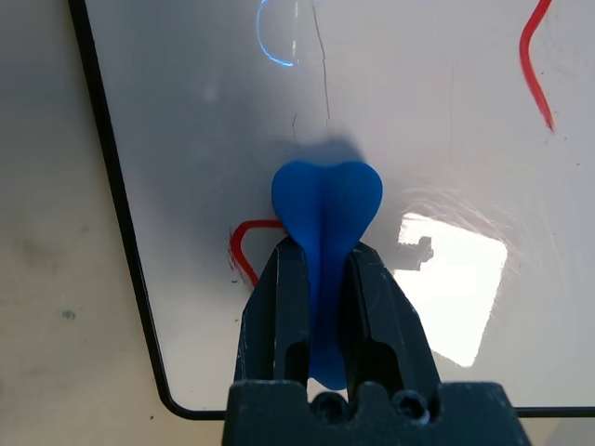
Operator: Work out how far the eraser near (325, 209) is from the camera's viewpoint.
A) 11.2 centimeters
B) 7.8 centimeters
Robot: A)
Operator: Which sits further from the lens, the circular logo near (277, 42) or the spot at (413, 413)?
A) the circular logo near (277, 42)
B) the spot at (413, 413)
Robot: A)
Operator: How far into the scene is the spot at (165, 72), counting from the camera?
A) 23.2 centimeters
B) 11.4 centimeters
Robot: B)
Operator: what depth is the spot at (556, 144) at
A) 8.6 centimeters
B) 3.6 centimeters
C) 13.3 centimeters
D) 5.6 centimeters
Robot: C)
Operator: Check: the red looped stroke near (244, 243) nearer than 9 centimeters to camera?
A) No
B) Yes
Robot: A)
Operator: What's farther from the viewpoint: the spot at (308, 263) or the spot at (469, 259)?
A) the spot at (469, 259)
B) the spot at (308, 263)
Robot: A)
